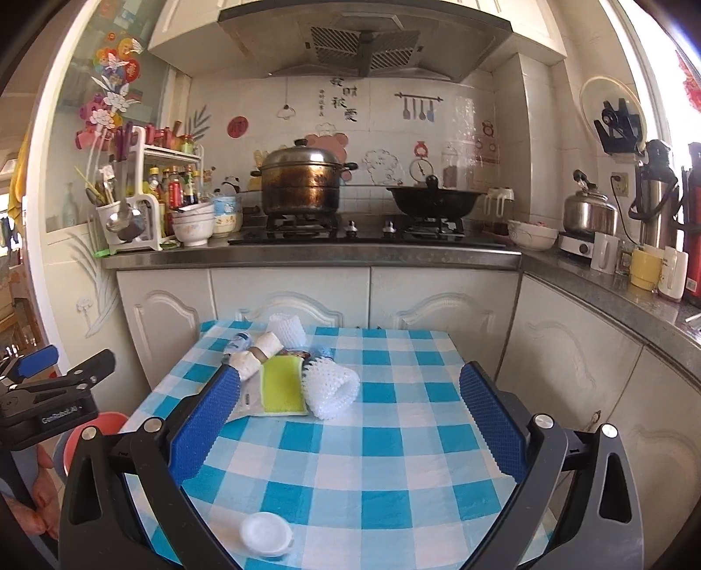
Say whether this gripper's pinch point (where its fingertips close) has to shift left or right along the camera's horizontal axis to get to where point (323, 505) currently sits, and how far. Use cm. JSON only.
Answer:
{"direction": "left", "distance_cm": 3.4}

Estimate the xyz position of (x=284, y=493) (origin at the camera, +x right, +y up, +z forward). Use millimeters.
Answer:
(-80, -238, 245)

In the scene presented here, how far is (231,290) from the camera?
2.123ft

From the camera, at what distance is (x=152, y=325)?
0.68 m

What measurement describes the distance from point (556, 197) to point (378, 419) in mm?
1038

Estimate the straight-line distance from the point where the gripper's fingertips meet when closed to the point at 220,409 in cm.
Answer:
6.7

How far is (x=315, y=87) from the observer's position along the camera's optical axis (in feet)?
2.98

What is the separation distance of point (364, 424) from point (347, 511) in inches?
5.92

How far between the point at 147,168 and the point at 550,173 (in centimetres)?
141.7

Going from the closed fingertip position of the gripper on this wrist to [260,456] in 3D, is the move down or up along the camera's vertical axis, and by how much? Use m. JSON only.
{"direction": "down", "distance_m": 0.182}

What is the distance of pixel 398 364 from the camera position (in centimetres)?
52.3

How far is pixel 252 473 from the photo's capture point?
0.868 ft

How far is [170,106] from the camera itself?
802 millimetres

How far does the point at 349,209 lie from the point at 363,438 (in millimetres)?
927

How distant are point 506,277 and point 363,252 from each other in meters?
0.39

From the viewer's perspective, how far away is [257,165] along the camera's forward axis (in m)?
1.02

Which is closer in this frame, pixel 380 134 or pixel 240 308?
pixel 240 308

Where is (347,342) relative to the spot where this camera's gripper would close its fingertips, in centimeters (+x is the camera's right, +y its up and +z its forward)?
(-1.2, -8.1, 47.2)

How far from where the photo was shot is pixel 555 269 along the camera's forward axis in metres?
0.46

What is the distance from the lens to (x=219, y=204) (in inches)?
29.06

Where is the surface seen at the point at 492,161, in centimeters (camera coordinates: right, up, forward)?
(63.5, 58.4, 100.5)

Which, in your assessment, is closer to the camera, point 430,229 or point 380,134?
point 430,229

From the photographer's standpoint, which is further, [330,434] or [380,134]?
[380,134]

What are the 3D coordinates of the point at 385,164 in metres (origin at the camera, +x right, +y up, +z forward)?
(0.135, 0.520, 1.029)

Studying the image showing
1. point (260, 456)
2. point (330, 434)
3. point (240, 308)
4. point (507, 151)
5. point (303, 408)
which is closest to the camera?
point (260, 456)

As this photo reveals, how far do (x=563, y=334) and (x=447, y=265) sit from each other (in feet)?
1.06

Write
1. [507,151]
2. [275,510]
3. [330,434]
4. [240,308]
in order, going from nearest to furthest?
[275,510], [330,434], [240,308], [507,151]
